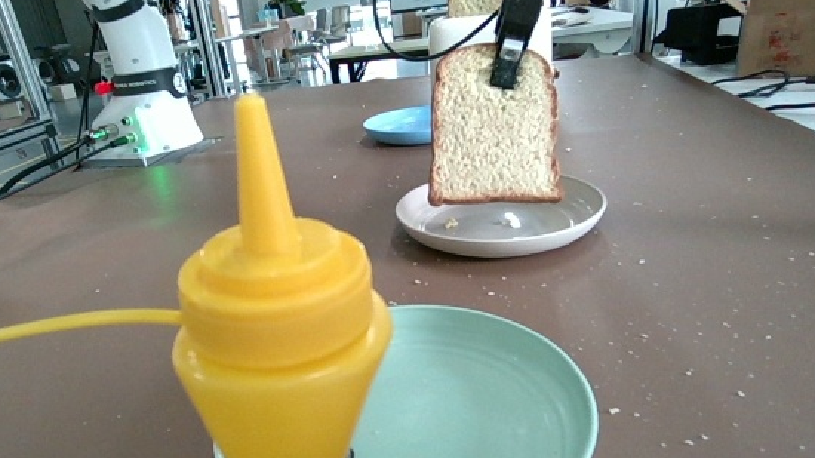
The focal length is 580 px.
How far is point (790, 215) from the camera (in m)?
0.513
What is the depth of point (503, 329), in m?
0.359
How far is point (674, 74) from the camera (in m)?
1.177
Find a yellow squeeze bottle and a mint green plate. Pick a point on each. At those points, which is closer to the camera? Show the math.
Yellow squeeze bottle: at (280, 344), depth: about 9.7 cm
Mint green plate: at (477, 430), depth: about 30.8 cm
Depths: 9.7 < 30.8
Closer: yellow squeeze bottle
